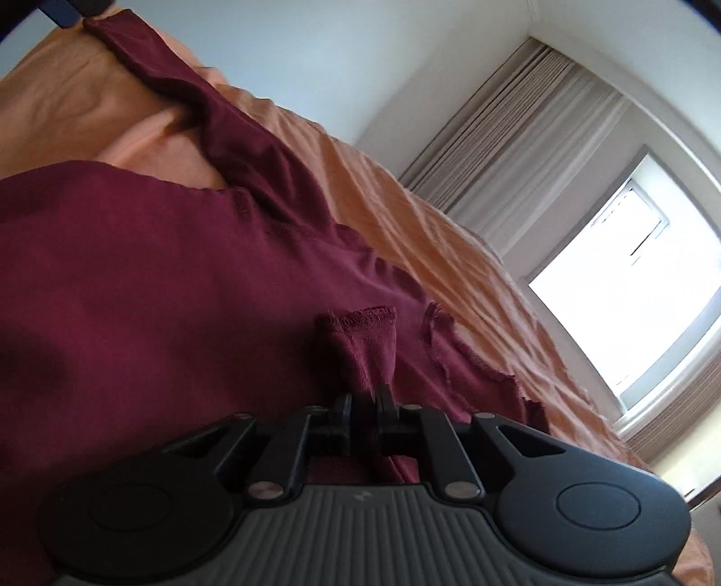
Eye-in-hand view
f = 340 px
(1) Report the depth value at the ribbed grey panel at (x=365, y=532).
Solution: 5 cm.
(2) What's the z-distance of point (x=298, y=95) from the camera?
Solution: 156 cm.
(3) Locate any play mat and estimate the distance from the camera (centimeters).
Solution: I can't tell, because I don't see any play mat.
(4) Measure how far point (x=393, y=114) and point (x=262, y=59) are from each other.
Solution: 111 cm.
